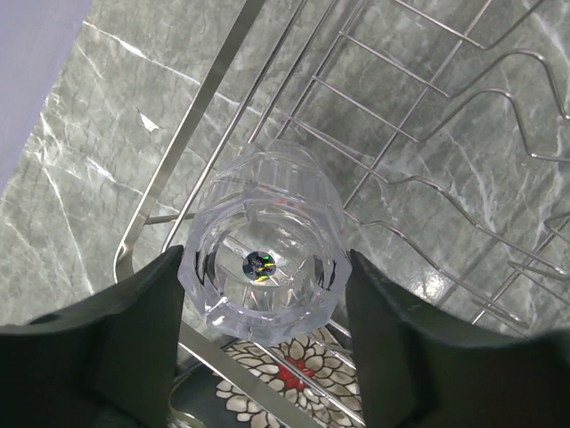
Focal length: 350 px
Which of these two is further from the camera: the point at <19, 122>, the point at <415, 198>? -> the point at <19, 122>
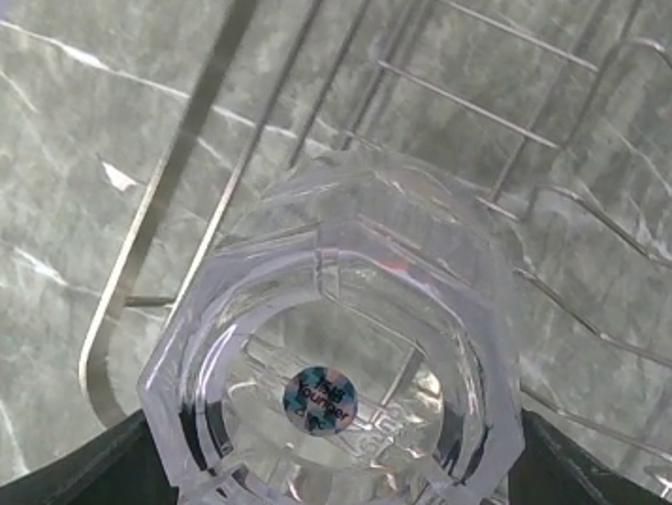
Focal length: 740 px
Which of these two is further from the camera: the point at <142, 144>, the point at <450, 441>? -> the point at <142, 144>
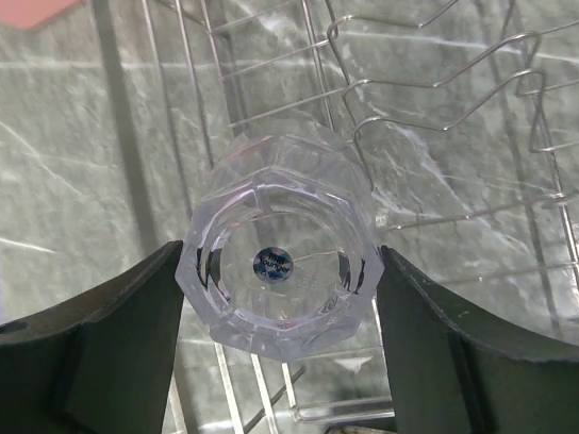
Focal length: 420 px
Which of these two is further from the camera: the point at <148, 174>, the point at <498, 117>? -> the point at <148, 174>
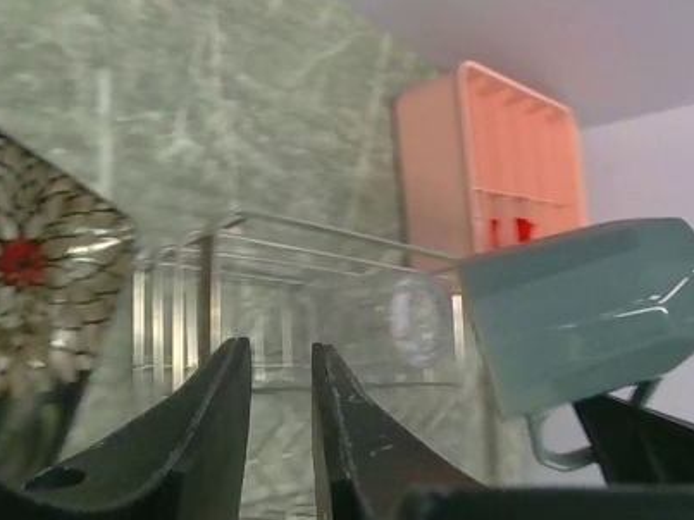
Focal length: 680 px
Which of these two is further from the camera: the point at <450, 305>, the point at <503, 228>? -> the point at <503, 228>
